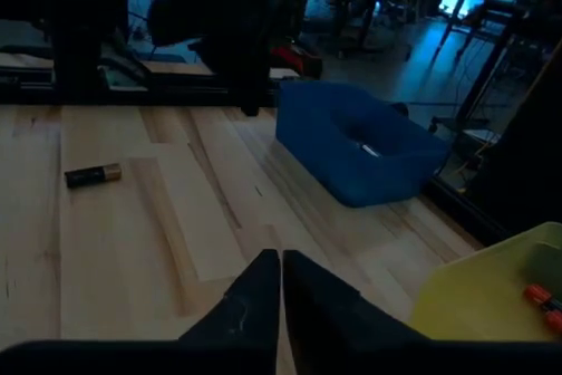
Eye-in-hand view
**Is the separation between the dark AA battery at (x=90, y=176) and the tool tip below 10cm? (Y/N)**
N

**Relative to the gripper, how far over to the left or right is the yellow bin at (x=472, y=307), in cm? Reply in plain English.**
17.3cm right.

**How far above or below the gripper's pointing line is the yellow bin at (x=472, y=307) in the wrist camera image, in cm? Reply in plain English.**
Offset is 12.5cm down.

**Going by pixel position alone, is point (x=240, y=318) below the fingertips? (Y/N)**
Y.

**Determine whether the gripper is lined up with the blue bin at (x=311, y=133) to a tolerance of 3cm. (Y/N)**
N

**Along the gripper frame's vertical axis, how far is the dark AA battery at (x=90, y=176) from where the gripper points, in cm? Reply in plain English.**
You'd move 3.7cm down.

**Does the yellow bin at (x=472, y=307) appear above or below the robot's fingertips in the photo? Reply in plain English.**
In the photo, the yellow bin at (x=472, y=307) is below the robot's fingertips.

